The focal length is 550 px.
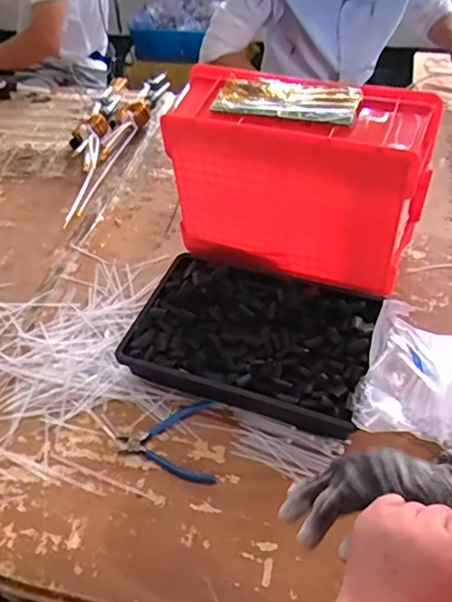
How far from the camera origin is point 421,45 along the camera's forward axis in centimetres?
154.6

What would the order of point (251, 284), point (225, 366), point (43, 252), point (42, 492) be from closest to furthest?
point (42, 492) < point (225, 366) < point (251, 284) < point (43, 252)

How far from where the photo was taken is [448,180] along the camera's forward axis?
1113mm

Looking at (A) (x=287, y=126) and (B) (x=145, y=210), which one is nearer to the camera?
(A) (x=287, y=126)

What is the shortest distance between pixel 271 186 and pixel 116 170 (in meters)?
0.509

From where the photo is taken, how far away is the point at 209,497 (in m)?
0.724

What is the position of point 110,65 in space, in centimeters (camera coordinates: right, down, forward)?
(-35.9, -73.1, 174.6)

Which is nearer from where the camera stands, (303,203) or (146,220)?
(303,203)

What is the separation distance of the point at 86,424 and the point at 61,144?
30.88 inches

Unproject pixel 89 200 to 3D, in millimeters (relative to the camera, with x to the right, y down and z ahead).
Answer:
(-285, -209, 1161)

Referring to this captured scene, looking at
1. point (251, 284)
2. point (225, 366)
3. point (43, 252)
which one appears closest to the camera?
point (225, 366)

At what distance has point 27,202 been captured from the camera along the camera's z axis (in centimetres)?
119.5

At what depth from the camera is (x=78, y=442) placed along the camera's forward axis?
0.794 meters

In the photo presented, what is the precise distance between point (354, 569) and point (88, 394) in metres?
0.560

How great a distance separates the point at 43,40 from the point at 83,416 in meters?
1.199

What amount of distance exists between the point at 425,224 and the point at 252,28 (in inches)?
25.21

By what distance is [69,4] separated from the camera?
1.508m

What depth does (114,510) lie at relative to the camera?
723 millimetres

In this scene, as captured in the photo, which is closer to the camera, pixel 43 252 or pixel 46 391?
pixel 46 391

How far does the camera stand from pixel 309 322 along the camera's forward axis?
2.796 ft

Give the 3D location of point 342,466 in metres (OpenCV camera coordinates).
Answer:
(0.100, 0.141, 0.469)

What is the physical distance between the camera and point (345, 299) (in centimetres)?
85.8

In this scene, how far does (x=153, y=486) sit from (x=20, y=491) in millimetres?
182
